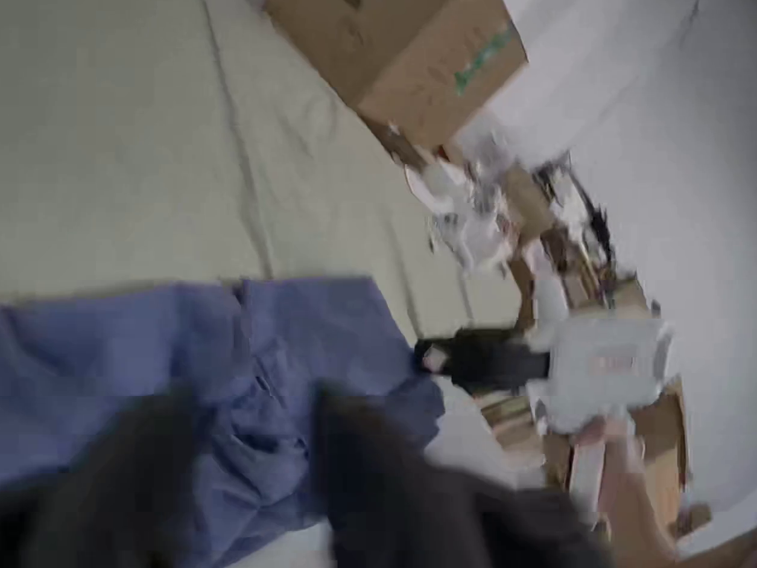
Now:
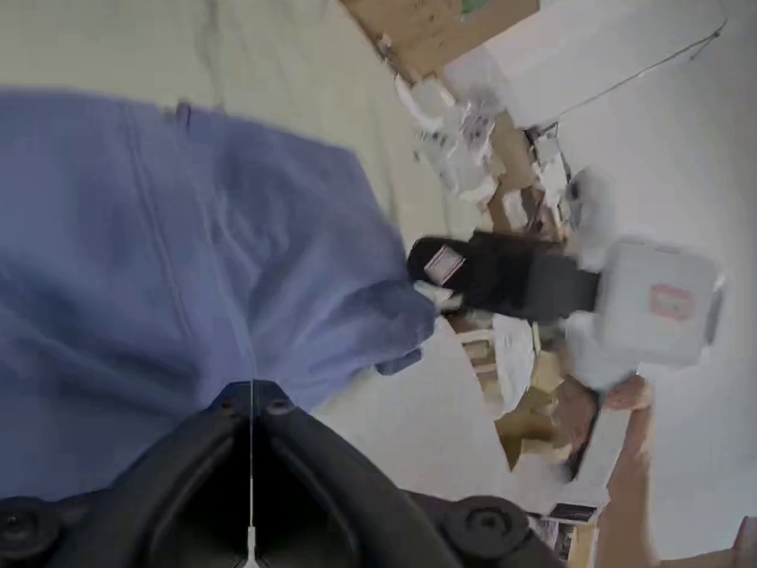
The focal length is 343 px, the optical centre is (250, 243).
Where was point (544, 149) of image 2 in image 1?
[560, 185]
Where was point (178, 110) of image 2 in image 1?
[241, 286]
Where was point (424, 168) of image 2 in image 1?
[439, 254]
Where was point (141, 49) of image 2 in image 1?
[202, 231]
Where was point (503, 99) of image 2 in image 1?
[510, 150]
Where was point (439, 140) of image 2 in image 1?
[451, 222]
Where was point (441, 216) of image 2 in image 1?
[459, 297]
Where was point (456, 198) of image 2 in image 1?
[472, 273]
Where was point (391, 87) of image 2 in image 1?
[403, 181]
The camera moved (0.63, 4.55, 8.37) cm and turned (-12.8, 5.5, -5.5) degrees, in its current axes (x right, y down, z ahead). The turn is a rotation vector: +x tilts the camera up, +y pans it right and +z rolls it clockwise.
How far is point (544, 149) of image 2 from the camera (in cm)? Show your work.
Match in image 1: (560, 185)
Lens distortion: too large to triangulate
Depth by eye ≈ 181.8 cm
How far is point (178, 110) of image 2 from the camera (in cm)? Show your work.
Match in image 1: (241, 286)
Lens distortion: too large to triangulate
Depth by eye ≈ 19.2 cm
